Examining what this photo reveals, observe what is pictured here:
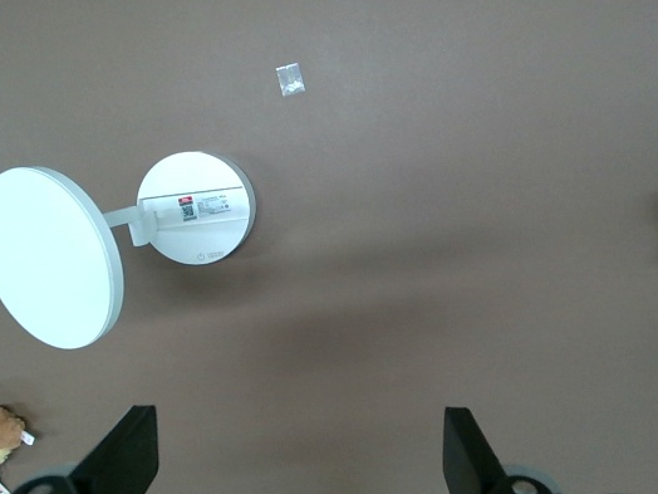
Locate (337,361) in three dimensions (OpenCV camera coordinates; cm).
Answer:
(0.9, 13.1, 56.1)

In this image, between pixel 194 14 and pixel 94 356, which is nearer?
pixel 194 14

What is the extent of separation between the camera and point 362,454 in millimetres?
582

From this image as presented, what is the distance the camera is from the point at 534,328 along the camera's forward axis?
549 mm

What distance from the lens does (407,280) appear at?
542mm

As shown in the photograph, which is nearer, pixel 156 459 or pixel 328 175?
pixel 156 459

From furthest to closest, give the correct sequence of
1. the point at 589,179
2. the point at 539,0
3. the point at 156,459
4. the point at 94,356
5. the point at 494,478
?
1. the point at 94,356
2. the point at 589,179
3. the point at 539,0
4. the point at 156,459
5. the point at 494,478

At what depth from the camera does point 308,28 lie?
0.495 metres

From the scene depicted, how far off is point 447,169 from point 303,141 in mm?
157

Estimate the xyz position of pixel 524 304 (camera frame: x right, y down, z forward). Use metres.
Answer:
(0.219, 0.065, 0.545)

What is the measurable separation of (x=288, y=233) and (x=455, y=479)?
16.31 inches

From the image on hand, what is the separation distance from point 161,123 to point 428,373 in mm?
406

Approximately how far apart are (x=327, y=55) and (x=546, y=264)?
32.8 cm

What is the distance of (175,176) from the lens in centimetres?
49.4

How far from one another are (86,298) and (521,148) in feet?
1.432

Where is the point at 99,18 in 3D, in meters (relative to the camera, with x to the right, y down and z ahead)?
(-0.238, -0.237, 0.497)

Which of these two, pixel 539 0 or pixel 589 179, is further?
pixel 589 179

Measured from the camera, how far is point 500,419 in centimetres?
57.0

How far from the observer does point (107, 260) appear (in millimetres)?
280

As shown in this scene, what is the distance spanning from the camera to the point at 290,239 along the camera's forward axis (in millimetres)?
536

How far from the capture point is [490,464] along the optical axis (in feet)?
0.385

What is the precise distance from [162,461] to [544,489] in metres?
0.582

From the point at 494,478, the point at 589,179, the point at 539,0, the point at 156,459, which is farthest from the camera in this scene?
the point at 589,179
